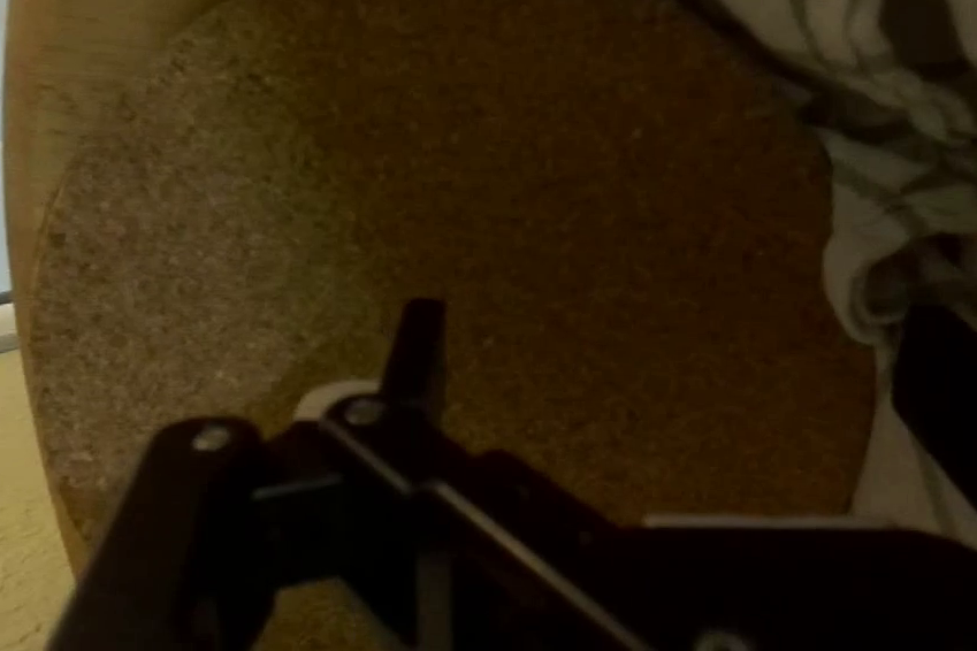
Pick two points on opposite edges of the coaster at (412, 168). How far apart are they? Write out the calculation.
Real size ≈ 16.9 cm
Edges: (40, 260), (827, 217)
Size in pixels = √((827 − 40)² + (260 − 217)²) = 788 px
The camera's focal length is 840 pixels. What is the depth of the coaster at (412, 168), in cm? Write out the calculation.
Depth = focal length × real size / size in pixels = 840 × 16.9 / 788 = 18.0 cm
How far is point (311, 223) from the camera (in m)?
0.18
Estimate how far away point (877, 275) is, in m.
0.18
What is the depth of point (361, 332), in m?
0.18
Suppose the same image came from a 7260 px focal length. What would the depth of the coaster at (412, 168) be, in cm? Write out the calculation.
Depth = focal length × real size / size in pixels = 7260 × 16.9 / 788 = 155.7 cm
